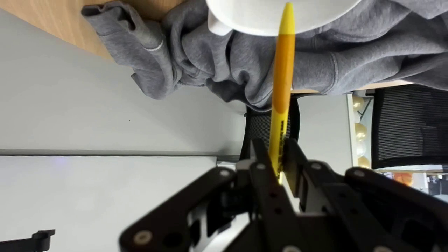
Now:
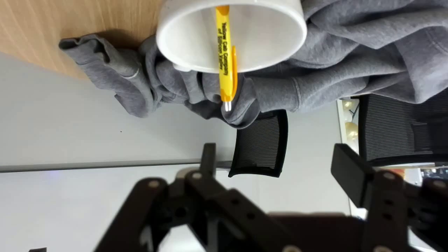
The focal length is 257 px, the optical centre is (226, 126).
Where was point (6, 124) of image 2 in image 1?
[16, 108]
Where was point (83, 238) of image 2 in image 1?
[88, 225]
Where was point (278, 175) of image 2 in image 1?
hidden
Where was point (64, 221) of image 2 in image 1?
[70, 208]
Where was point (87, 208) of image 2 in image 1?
[93, 196]
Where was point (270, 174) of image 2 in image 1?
hidden
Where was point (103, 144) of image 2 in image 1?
[111, 132]
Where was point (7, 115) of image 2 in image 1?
[18, 99]
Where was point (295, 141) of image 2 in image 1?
[304, 138]
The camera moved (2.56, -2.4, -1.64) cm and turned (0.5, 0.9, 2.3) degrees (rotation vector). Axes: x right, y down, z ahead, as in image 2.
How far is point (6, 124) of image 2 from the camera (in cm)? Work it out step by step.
Same point in image 1: (16, 108)
Lens distortion: small
With the camera's turn undone = (16, 108) rotated by (-0.5, -0.9, -2.3) degrees = (9, 119)
Shift in y = 119 - 124 = -5 px, too small to triangulate
Estimated depth: about 113.3 cm
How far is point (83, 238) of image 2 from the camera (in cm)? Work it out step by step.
Same point in image 1: (88, 225)
Lens distortion: small
With the camera's turn undone = (88, 225) rotated by (-0.5, -0.9, -2.3) degrees = (86, 234)
Shift in y = 234 - 238 = -4 px, too small to triangulate
Estimated depth: about 122.9 cm
